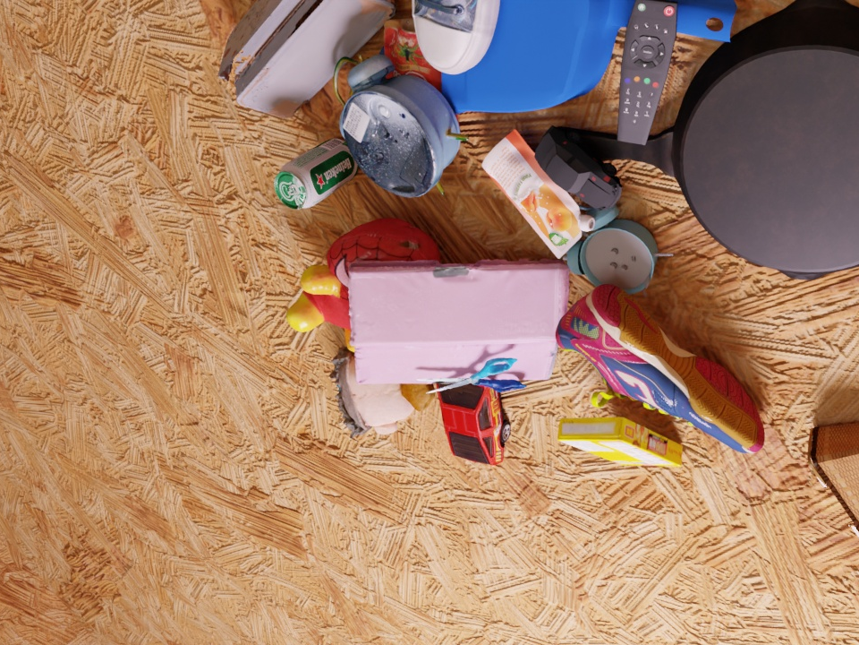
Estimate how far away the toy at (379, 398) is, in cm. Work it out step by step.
Edge pixels: (337, 386), (426, 386)
Physical span: about 11.6 cm
Span in pixels = 426 - 337 = 89 px
Focal length: about 820 px
Depth = focal length * physical span / span in pixels = 820 * 11.6 / 89 = 106.9 cm
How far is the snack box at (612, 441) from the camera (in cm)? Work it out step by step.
Edge pixels: (558, 427), (682, 452)
Physical span: about 13.6 cm
Span in pixels = sqrt((682 - 558)^2 + (452 - 427)^2) = 126 px
Depth = focal length * physical span / span in pixels = 820 * 13.6 / 126 = 88.5 cm
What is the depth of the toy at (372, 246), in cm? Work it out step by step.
Edge pixels: (296, 331), (410, 224)
Physical span: about 18.2 cm
Span in pixels = sqrt((410 - 296)^2 + (331 - 224)^2) = 156 px
Depth = focal length * physical span / span in pixels = 820 * 18.2 / 156 = 95.7 cm
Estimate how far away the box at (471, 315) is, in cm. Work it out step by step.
Edge pixels: (349, 309), (568, 307)
Physical span: about 23.7 cm
Span in pixels = sqrt((568 - 349)^2 + (309 - 307)^2) = 219 px
Depth = focal length * physical span / span in pixels = 820 * 23.7 / 219 = 88.7 cm
